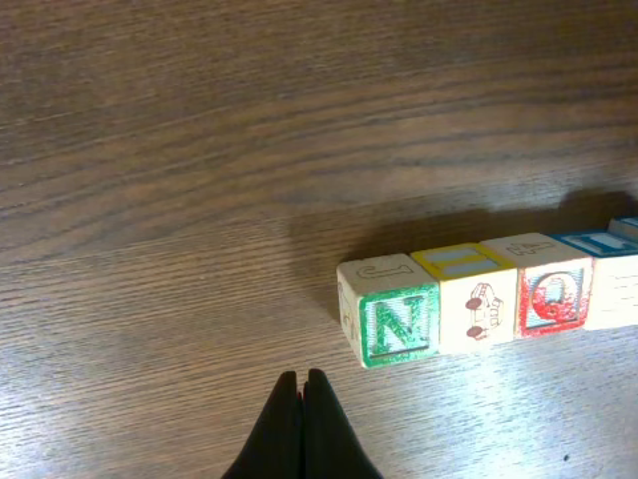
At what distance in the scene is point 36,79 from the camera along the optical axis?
0.442 ft

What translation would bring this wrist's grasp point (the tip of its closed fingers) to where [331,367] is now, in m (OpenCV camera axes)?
(0.009, 0.022, 0.094)

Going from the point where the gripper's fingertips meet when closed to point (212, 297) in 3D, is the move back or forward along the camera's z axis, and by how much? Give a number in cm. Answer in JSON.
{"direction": "forward", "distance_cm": 7.3}

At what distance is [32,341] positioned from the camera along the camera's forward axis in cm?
15.9

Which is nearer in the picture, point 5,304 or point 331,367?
point 5,304

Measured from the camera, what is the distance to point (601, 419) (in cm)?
23.2

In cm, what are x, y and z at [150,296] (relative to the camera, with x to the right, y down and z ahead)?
(-6.5, 2.2, 16.3)

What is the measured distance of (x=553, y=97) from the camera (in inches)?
6.76

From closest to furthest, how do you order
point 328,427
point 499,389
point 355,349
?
point 328,427, point 355,349, point 499,389

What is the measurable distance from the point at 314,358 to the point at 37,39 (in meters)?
0.153

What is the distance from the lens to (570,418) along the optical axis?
0.747ft

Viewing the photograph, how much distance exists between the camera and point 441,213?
0.177m

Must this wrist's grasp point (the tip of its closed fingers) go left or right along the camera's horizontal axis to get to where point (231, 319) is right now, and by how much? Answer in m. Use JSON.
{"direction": "left", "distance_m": 0.031}

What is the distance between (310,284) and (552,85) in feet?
0.402

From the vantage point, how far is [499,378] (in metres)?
0.210

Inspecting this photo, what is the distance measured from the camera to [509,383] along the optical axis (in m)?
0.212

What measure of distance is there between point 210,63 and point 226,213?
2.05 inches

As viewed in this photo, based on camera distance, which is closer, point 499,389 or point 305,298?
point 305,298

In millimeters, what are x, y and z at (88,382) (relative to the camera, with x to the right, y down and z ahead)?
(-92, 57, 169)

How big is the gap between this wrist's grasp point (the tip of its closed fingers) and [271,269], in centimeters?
7.9

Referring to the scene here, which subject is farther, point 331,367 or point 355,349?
point 331,367

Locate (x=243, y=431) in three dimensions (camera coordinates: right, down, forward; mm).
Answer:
(-34, 85, 190)

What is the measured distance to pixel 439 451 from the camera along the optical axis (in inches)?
8.52

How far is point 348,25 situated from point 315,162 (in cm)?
4.8

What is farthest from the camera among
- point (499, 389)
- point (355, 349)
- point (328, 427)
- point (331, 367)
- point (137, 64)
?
point (499, 389)

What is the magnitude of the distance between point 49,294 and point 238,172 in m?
0.083

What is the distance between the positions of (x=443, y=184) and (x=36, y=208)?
15.0cm
